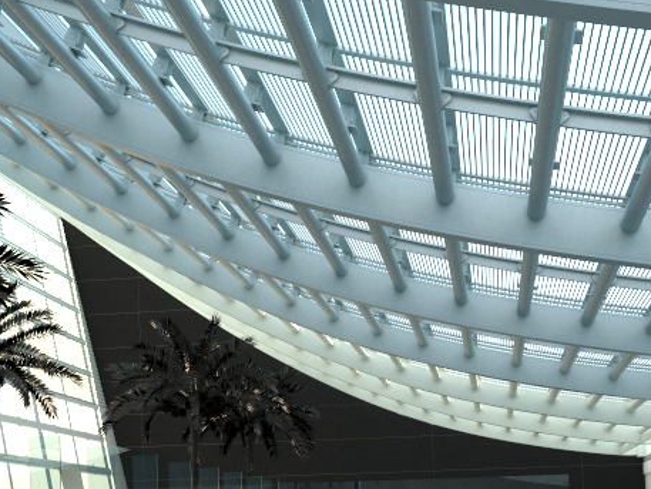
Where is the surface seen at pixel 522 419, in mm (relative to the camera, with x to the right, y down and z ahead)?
(5838, 5144, 36716)

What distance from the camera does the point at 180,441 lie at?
147 ft

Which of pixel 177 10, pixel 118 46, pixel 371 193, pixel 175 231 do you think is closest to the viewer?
pixel 177 10

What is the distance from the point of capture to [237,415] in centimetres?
3422

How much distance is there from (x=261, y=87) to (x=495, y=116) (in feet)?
9.47

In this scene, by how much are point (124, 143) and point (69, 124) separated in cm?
68

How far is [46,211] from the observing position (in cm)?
4540

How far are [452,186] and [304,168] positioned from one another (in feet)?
5.62

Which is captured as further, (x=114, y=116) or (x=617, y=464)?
(x=617, y=464)

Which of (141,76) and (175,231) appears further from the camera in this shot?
(175,231)

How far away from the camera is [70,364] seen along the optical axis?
140 feet

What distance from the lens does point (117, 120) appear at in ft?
46.4

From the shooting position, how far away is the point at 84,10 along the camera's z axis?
1062 centimetres

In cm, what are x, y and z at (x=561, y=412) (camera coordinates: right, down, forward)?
(585, 412, 3065)

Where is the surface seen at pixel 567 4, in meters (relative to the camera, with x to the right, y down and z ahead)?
(1.33, -1.28, 7.28)

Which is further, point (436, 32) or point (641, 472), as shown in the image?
point (641, 472)

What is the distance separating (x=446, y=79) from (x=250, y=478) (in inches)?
971

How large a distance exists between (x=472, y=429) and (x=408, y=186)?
3039 cm

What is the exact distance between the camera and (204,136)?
14.0m

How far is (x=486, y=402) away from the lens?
102ft

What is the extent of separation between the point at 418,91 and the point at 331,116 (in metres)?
1.34

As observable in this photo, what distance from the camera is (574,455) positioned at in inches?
1681

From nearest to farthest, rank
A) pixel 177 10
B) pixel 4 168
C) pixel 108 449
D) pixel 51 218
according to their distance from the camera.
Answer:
pixel 177 10, pixel 108 449, pixel 4 168, pixel 51 218
